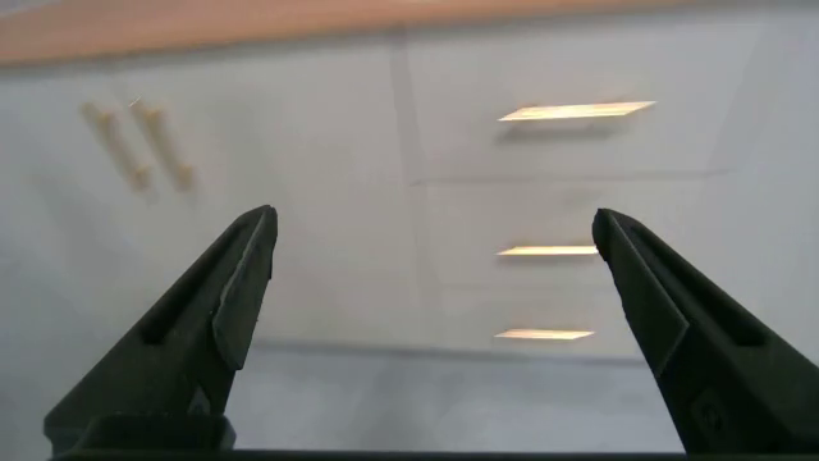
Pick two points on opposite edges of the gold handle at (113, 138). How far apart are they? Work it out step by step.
Physical size ≈ 15.0 cm
Opposite edges: (90, 103), (145, 186)
Apparent size = √((145 - 90)² + (186 - 103)²) = 100 px
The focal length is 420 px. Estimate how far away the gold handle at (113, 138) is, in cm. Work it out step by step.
Distance from the camera = focal length · physical size / apparent size = 420 · 15.0 / 100 = 63.0 cm
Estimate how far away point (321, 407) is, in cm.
98.6
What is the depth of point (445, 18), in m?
0.460
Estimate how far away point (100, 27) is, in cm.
52.3
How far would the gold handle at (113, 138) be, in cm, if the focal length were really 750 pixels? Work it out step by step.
Distance from the camera = focal length · physical size / apparent size = 750 · 15.0 / 100 = 112.5 cm
